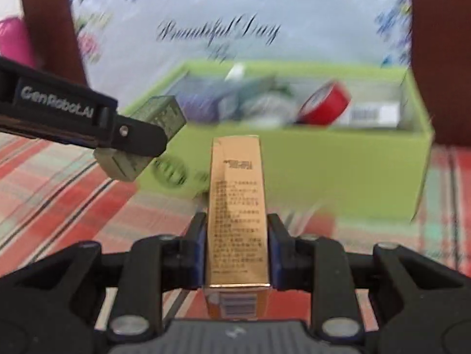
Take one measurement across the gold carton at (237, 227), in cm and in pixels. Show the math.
Physical size ≈ 2.0 cm
Endpoints: (207, 227), (266, 227)
Apparent size = 266 - 207 = 59 px
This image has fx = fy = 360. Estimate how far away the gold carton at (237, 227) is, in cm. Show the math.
Distance from the camera = focal length · physical size / apparent size = 360 · 2.0 / 59 = 12.2 cm
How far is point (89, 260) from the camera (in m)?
0.08
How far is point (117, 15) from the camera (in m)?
0.49
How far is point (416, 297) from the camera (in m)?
0.06
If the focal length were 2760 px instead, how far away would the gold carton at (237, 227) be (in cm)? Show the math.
Distance from the camera = focal length · physical size / apparent size = 2760 · 2.0 / 59 = 93.6 cm
